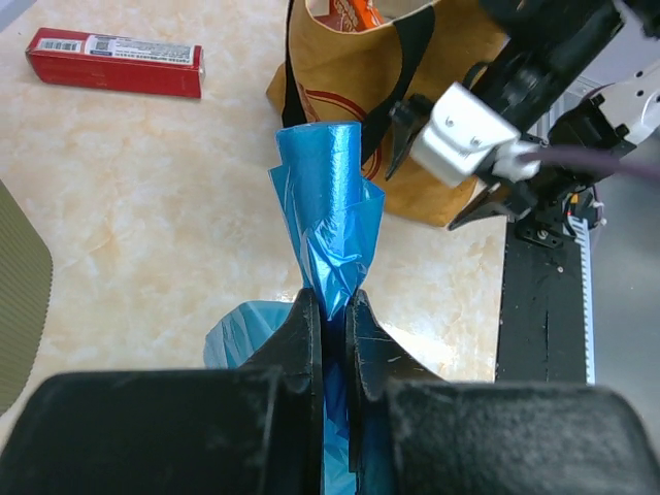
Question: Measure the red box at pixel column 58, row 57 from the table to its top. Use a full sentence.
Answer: In this pose, the height of the red box at pixel column 58, row 57 is 2.1 in.

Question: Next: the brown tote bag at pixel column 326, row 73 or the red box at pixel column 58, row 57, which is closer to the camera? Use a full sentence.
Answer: The nearer to the camera, of the brown tote bag at pixel column 326, row 73 and the red box at pixel column 58, row 57, is the brown tote bag.

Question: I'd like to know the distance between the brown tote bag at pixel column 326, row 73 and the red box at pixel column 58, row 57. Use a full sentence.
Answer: The actual distance between the brown tote bag at pixel column 326, row 73 and the red box at pixel column 58, row 57 is close to 13.4 in.

